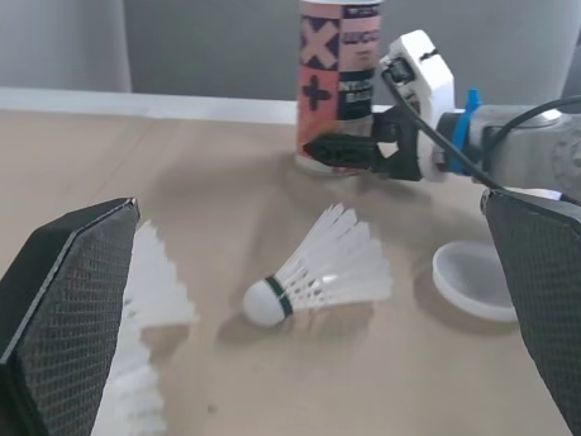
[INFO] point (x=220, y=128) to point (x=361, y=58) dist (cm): 21
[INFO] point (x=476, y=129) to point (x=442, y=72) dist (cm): 6
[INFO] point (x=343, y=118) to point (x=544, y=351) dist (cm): 36
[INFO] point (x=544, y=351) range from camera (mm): 83
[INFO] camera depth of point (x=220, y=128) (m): 0.56
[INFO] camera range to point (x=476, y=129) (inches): 14
